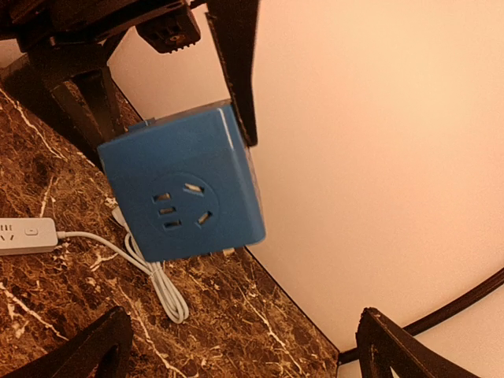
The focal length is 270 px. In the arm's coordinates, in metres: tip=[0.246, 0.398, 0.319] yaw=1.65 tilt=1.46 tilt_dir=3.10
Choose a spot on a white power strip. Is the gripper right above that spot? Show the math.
White power strip: at (24, 235)
Where the gripper would land: below the image
Gap right in the image ≈ -0.128 m
Gap up in the image ≈ 0.138 m
Image right, in the arm's axes = (cos(yaw), sin(yaw)) = (cos(1.65), sin(1.65)) = (-0.079, 0.997)
Image up, in the arm's axes = (-sin(yaw), cos(yaw)) = (-0.997, -0.079)
Move = gap right * image right + gap up * image up = -0.128 * (-0.079, 0.997) + 0.138 * (-0.997, -0.079) = (-0.127, -0.139) m
Target = tip + move = (0.246, 0.398) + (-0.127, -0.139) = (0.119, 0.259) m
Distance to move = sqrt((-0.127)^2 + (-0.139)^2) = 0.188 m
Lined up (within 0.02 m)? 0.188 >= 0.02, so no
